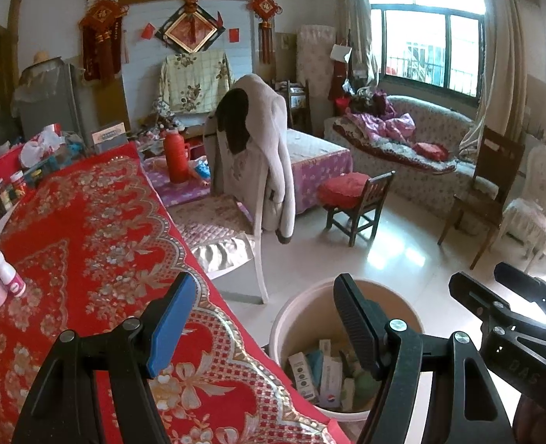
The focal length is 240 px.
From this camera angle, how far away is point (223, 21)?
2191 mm

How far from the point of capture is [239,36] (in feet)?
7.97

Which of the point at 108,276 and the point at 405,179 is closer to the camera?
the point at 108,276

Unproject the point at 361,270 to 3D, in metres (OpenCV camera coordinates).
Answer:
(0.535, 0.291, 1.370)

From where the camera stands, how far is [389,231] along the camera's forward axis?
1.67 metres

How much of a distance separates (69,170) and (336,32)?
139.35 inches

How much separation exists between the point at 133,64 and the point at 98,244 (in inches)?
100.73

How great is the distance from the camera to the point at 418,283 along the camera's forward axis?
1.25 m

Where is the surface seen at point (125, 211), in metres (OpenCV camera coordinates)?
(-0.388, -0.026, 0.549)

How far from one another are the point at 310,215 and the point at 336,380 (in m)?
1.47

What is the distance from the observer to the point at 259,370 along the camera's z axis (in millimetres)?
259

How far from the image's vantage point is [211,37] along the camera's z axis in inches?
88.22

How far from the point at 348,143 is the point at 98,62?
9.379 feet

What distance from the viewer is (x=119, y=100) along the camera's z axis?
200.1 centimetres

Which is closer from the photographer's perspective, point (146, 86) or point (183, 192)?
point (183, 192)

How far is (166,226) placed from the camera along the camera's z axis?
1.644ft

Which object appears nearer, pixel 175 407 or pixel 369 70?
pixel 175 407

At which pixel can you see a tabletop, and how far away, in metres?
(84, 214), 0.543 metres
